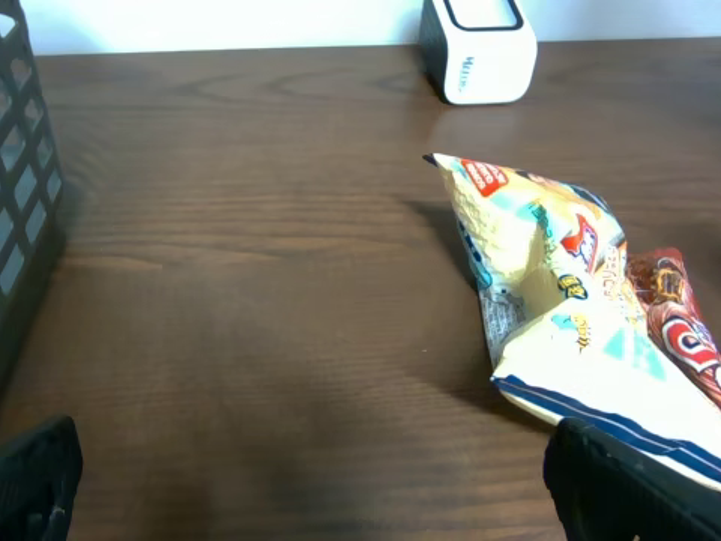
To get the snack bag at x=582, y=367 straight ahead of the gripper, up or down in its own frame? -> down
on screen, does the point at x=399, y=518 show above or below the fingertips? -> below
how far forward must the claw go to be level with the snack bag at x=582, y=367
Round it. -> 8 cm
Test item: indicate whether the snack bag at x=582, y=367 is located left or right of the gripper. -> right
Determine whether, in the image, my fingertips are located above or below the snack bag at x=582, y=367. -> below
